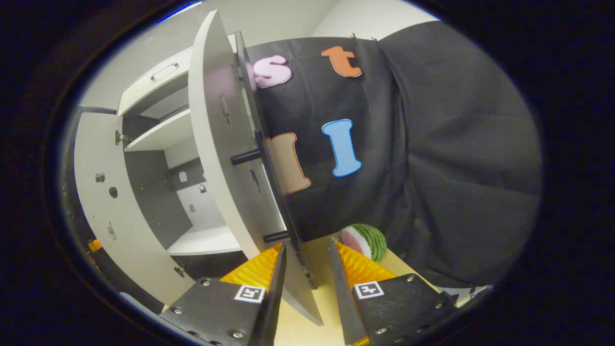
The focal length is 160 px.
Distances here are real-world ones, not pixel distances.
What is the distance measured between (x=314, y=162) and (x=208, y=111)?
47.2cm

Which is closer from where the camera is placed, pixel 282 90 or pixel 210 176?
pixel 210 176

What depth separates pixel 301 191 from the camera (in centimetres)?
55.6

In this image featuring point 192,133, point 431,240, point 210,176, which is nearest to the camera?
point 210,176

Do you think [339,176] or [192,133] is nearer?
[192,133]

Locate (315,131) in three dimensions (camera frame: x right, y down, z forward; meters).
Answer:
(0.028, -0.162, 0.531)

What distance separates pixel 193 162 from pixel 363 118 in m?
0.62

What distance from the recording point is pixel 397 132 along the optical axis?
54.2cm

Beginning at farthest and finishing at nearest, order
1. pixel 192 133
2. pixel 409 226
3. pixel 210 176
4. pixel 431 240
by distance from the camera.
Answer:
1. pixel 409 226
2. pixel 431 240
3. pixel 192 133
4. pixel 210 176

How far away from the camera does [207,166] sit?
85mm

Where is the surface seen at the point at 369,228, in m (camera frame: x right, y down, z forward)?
(0.181, 0.180, 0.417)

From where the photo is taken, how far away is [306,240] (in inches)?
23.53

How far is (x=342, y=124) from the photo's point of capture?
0.53 meters

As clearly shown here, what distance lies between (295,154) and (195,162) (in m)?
0.35

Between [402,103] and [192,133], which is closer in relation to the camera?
[192,133]

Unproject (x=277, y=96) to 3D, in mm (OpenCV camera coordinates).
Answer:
(-104, -307, 504)

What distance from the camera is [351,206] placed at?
0.59 meters

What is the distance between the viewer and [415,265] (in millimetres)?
566

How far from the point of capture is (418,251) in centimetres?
55.9

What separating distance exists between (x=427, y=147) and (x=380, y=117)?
0.718 ft

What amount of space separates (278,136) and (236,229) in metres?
0.46

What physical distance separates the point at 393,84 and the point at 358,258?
0.72 meters

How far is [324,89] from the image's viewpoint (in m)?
0.52
